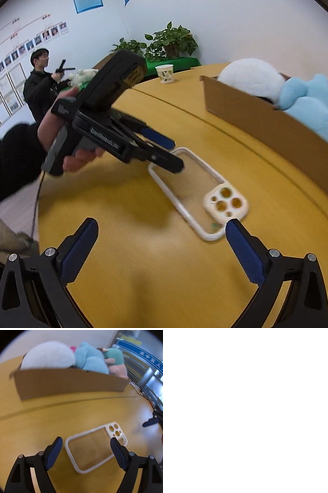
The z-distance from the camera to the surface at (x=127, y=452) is 0.067 meters.
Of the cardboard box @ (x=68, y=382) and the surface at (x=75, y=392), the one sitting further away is the surface at (x=75, y=392).
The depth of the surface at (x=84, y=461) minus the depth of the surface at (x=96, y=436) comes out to -0.045 meters.
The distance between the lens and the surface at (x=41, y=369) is 0.144 meters.
